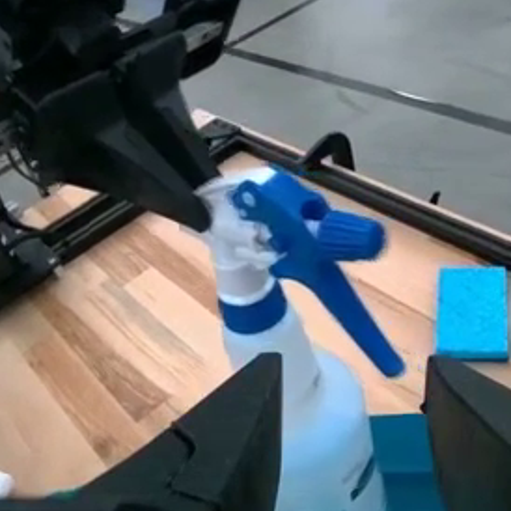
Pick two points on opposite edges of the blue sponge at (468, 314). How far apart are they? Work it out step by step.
Real size: about 6.2 cm
Opposite edges: (437, 314), (506, 314)
Size in the image = 506 - 437 = 69 px
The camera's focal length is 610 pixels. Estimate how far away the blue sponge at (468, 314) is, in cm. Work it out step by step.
Distance from the camera = focal length * real size / size in the image = 610 * 6.2 / 69 = 54.8 cm
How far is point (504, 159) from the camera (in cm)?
221.5
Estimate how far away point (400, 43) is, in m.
3.102
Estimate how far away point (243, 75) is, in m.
3.216
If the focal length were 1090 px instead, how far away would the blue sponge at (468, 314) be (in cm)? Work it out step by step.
Distance from the camera = focal length * real size / size in the image = 1090 * 6.2 / 69 = 97.9 cm
